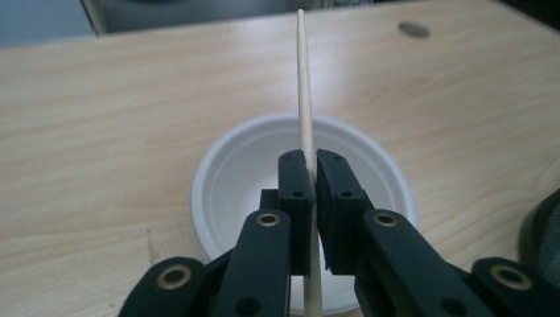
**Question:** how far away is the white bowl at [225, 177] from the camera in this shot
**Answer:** Somewhere near 18.4 centimetres.

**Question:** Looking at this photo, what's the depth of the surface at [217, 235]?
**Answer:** 15.5 centimetres or so.

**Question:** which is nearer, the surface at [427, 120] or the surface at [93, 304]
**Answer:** The surface at [93, 304] is closer.

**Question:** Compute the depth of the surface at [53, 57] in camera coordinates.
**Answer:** 29.1 centimetres, roughly.

